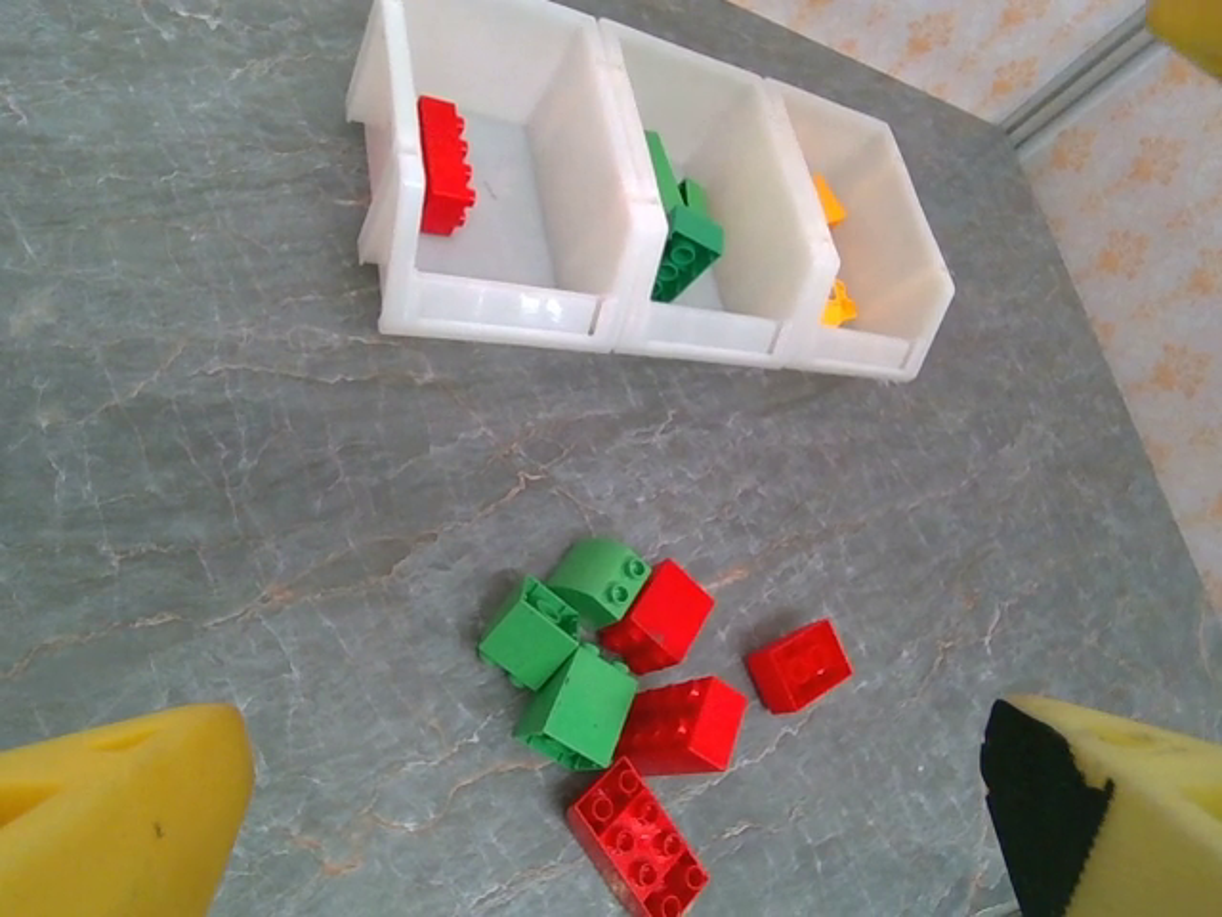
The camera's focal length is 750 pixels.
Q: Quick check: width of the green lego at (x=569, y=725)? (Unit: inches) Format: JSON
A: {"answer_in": 1.4}
